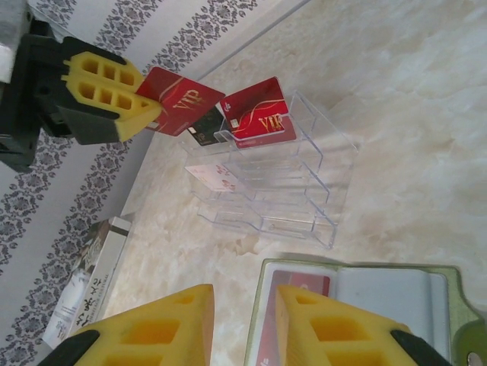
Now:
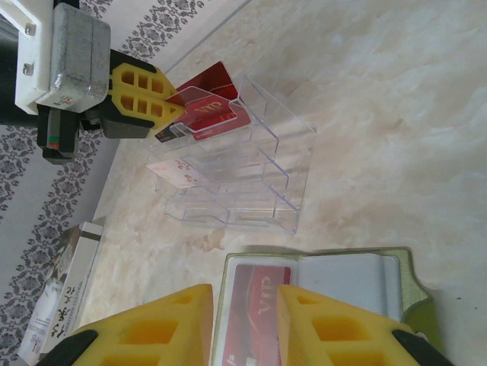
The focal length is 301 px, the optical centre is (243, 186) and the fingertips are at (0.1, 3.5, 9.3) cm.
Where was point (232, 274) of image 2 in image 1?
[269, 279]
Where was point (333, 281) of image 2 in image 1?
[375, 294]
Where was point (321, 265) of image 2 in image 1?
[361, 277]
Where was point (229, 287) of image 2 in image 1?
[265, 291]
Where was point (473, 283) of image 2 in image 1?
out of view
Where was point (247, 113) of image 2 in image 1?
[295, 128]
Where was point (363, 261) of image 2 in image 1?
[406, 276]
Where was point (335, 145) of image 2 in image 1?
[379, 160]
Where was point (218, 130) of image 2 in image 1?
[262, 140]
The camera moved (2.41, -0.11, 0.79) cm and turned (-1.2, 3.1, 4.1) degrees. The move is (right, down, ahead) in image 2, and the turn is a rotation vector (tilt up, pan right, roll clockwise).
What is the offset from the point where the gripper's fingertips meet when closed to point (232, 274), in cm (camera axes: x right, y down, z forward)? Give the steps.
Match in image 1: (269, 279)
Lens distortion: small
Without the rotation = (269, 279) rotated by (1.2, -3.1, -4.1) degrees = (259, 270)
Parallax in x = 259 − 232 = 27 px
Pixels from centre = 259 − 243 = 16 px
Depth = (focal length × move right − pixels from centre × move ahead) ÷ parallax = (301 × 2.41 − 16 × 0.79) ÷ 27 = (725.41 − 12.64) ÷ 27 = 712.77 ÷ 27 = 26.4 cm
Right of the camera = (x − centre x) × depth ÷ focal length = (232 − 243) × 26.4 ÷ 301 = -1.0 cm
Down from the camera = (y − centre y) × depth ÷ focal length = (274 − 186) × 26.4 ÷ 301 = 7.7 cm
Offset = (right, down, depth) − fingertips = (-1.0, 7.7, 26.4) − (0.1, 3.5, 9.3) = (-1.1, 4.2, 17.1) cm
Between the fingers? no
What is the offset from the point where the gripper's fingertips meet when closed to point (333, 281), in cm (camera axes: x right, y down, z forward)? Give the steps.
Match in image 1: (375, 294)
Lens distortion: small
Without the rotation = (375, 294) rotated by (1.2, -3.1, -4.1) degrees = (362, 276)
Parallax in x = 362 − 333 = 29 px
Pixels from centre = 362 − 243 = 119 px
Depth = (focal length × move right − pixels from centre × move ahead) ÷ parallax = (301 × 2.41 − 119 × 0.79) ÷ 29 = (725.41 − 94.01) ÷ 29 = 631.4 ÷ 29 = 21.8 cm
Right of the camera = (x − centre x) × depth ÷ focal length = (333 − 243) × 21.8 ÷ 301 = 6.5 cm
Down from the camera = (y − centre y) × depth ÷ focal length = (281 − 186) × 21.8 ÷ 301 = 6.9 cm
Offset = (right, down, depth) − fingertips = (6.5, 6.9, 21.8) − (0.1, 3.5, 9.3) = (6.4, 3.4, 12.5) cm
Between the fingers? no
